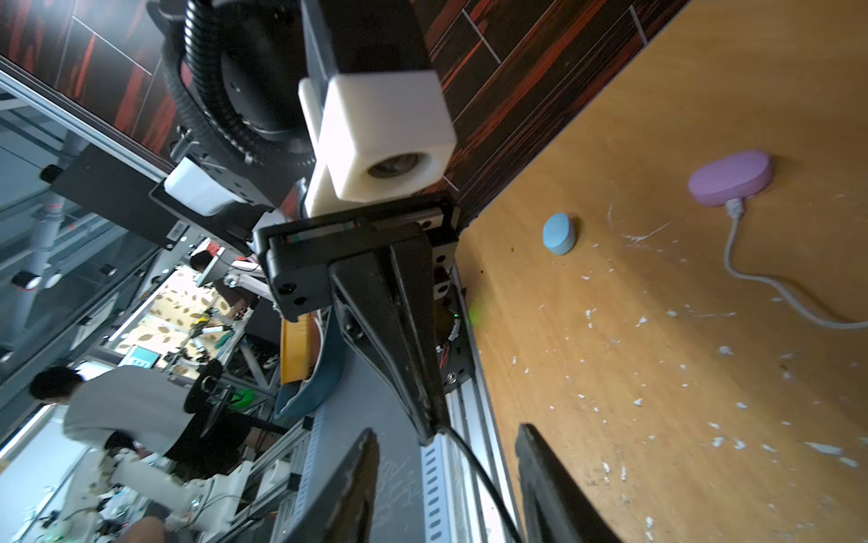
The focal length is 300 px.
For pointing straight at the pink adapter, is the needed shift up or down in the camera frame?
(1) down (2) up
(2)
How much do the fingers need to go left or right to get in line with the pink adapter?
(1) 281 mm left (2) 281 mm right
(2)
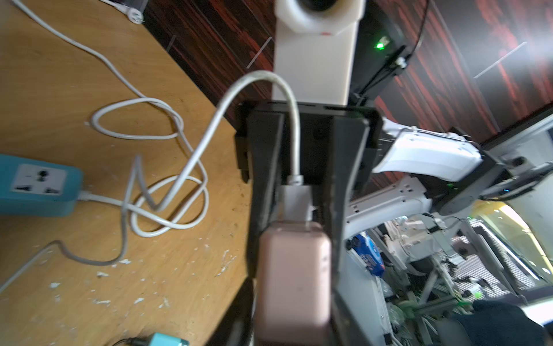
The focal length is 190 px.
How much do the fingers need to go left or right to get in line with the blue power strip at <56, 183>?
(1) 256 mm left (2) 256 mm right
(1)
